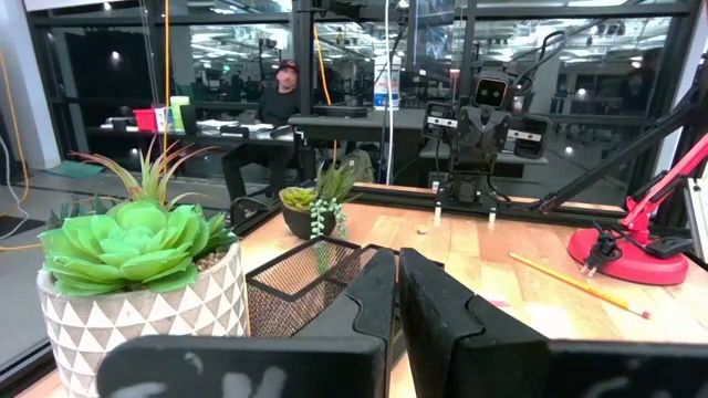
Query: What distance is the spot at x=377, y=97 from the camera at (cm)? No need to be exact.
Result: 146 centimetres
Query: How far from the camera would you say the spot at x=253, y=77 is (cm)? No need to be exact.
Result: 359 centimetres
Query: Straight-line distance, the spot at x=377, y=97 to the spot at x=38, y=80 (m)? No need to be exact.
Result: 4.44 metres
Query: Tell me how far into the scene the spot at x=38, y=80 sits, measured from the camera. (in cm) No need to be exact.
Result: 390 centimetres
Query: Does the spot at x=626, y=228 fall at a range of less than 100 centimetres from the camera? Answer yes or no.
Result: Yes
